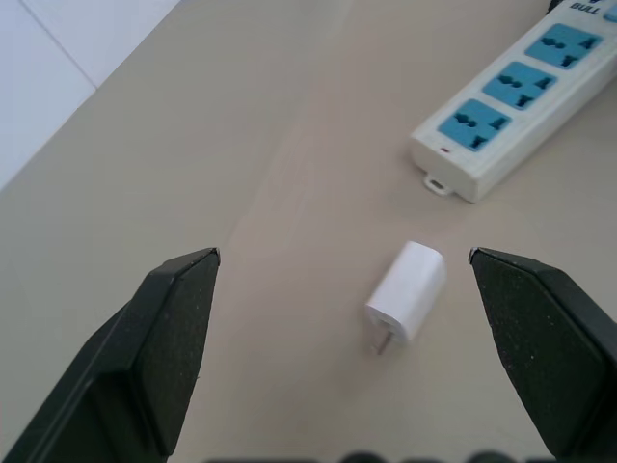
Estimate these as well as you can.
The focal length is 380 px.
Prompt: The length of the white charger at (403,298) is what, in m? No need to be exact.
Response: The estimate for the length of the white charger at (403,298) is 0.06 m.

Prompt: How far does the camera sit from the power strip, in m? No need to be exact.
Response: The range from the camera to the power strip is 0.25 m.

